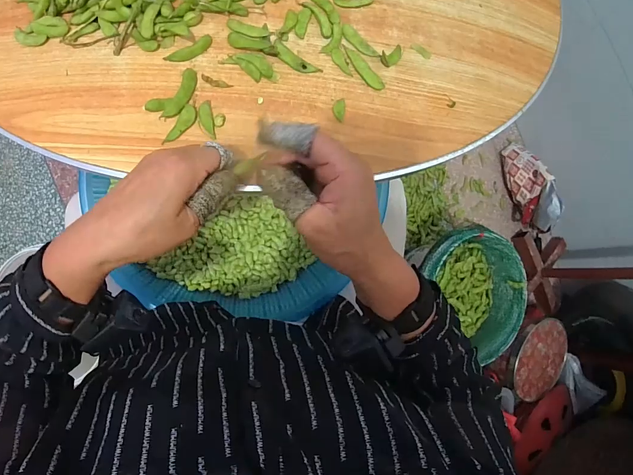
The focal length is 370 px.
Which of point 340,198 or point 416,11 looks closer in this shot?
point 340,198

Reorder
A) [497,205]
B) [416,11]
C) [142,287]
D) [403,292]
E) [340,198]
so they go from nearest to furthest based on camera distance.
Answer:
1. [340,198]
2. [403,292]
3. [416,11]
4. [142,287]
5. [497,205]

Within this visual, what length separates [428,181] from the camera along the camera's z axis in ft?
3.77

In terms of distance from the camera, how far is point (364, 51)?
0.33 meters

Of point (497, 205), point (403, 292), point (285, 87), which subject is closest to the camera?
point (403, 292)

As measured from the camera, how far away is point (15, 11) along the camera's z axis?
0.845 feet

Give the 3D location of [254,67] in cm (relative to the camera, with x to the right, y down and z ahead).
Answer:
(-5.1, -15.3, 30.6)

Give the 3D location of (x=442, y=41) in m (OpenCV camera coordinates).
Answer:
(0.154, -0.208, 0.357)

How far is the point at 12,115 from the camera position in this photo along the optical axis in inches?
10.30

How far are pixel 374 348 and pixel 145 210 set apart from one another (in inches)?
7.38

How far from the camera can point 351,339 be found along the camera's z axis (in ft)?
0.89

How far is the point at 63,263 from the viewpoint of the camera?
19.8cm

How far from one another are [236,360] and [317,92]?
0.804 feet

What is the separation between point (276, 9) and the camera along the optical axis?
31.7cm

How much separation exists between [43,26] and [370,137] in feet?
1.18

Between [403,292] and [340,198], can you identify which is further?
[403,292]

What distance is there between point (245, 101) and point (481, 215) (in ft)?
3.55

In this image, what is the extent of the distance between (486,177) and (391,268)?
111.8 centimetres

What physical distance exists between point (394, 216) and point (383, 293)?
31.3 cm

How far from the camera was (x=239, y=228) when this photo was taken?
0.55m

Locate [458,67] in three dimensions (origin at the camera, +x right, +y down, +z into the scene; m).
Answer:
(0.167, -0.176, 0.357)

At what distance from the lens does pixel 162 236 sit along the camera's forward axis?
0.21 m
